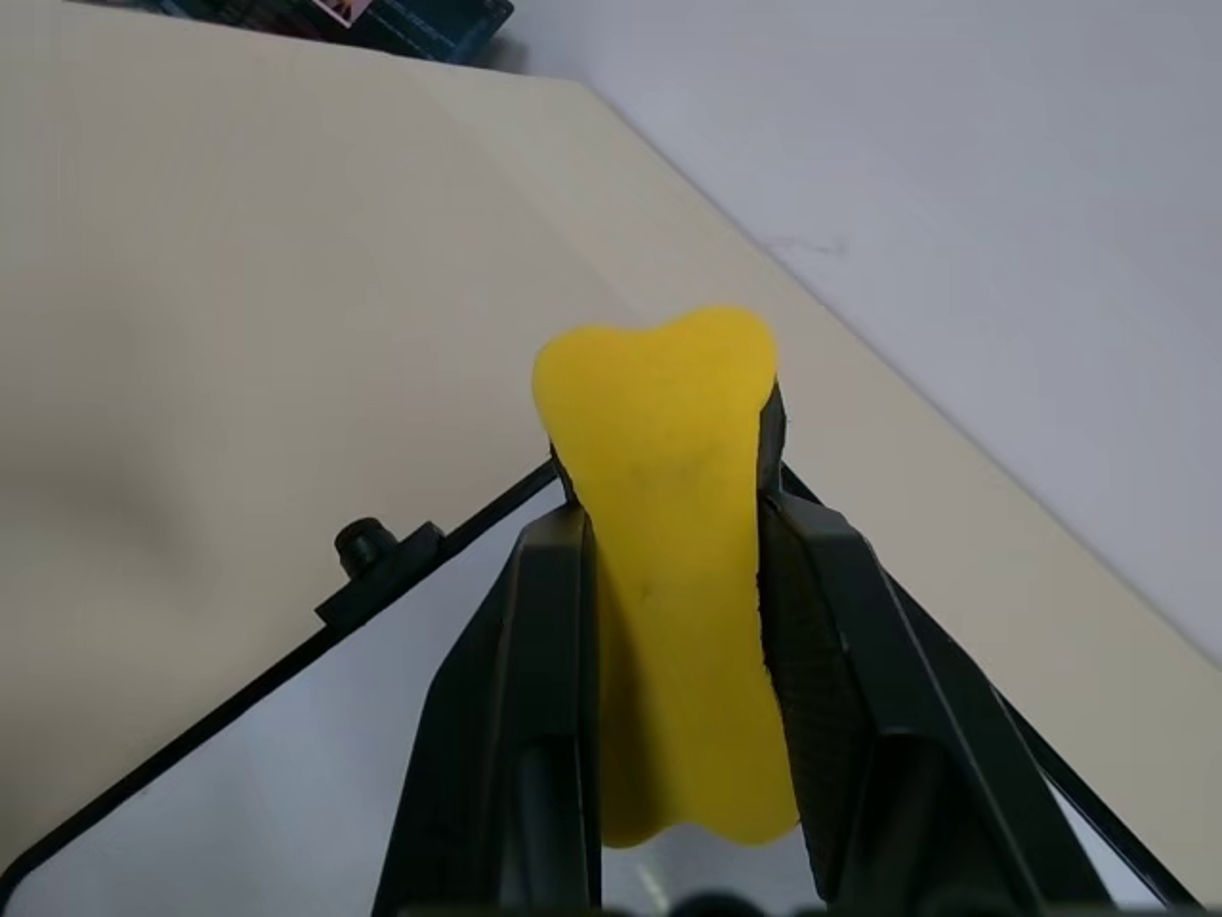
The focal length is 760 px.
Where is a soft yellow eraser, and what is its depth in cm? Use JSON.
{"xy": [671, 591], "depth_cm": 8.7}
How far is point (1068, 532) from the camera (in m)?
0.52
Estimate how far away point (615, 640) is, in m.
0.09
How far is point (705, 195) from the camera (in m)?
0.67
